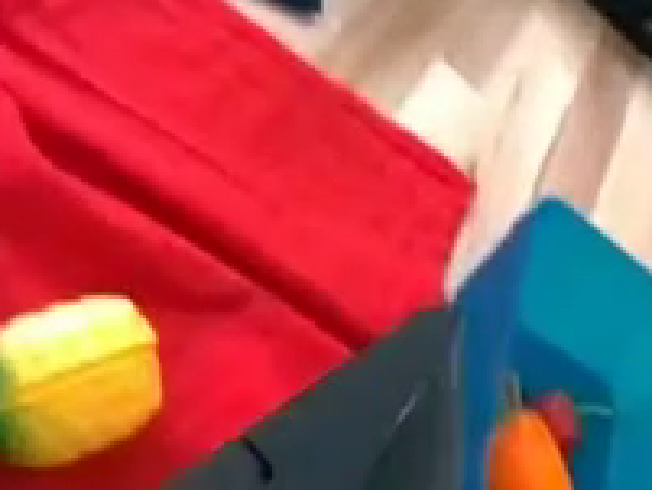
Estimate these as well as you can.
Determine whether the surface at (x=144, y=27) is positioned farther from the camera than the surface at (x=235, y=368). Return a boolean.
true
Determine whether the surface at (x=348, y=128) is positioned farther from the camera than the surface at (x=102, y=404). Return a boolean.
true
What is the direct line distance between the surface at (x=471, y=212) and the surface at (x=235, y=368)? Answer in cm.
Looks like 19.3 centimetres.
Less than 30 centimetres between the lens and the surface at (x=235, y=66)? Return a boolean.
false
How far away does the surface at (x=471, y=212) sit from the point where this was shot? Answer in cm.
I'd say 57.5 centimetres.
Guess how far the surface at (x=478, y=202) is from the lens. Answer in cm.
About 58.2 centimetres from the camera.
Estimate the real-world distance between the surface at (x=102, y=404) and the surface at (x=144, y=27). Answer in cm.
Roughly 21.6 centimetres.
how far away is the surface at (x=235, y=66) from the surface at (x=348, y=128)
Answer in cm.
Roughly 6.4 centimetres in a straight line.
